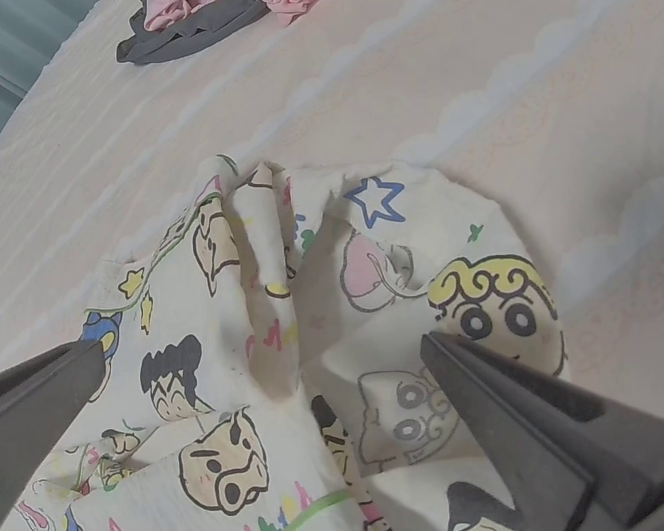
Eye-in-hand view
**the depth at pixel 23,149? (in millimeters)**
~558 mm

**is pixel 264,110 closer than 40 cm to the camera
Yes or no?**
yes

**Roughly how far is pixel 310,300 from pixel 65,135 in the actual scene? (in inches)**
~19.7 in

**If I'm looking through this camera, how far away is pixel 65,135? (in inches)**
~16.0 in

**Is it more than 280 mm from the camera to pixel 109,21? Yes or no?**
yes

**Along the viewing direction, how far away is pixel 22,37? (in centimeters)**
~87.2 cm

